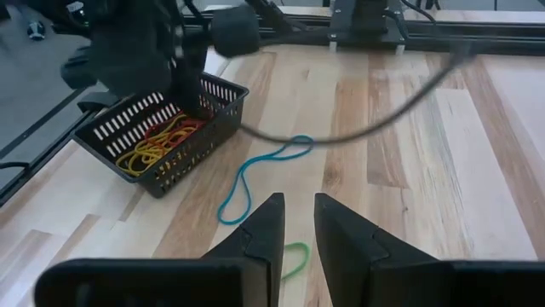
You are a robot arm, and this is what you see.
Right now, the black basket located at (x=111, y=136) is 0.271 meters from the gripper tips.
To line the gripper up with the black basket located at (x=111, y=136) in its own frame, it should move 0.190 meters left and 0.030 meters down.
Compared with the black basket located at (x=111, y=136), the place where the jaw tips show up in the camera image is lower.
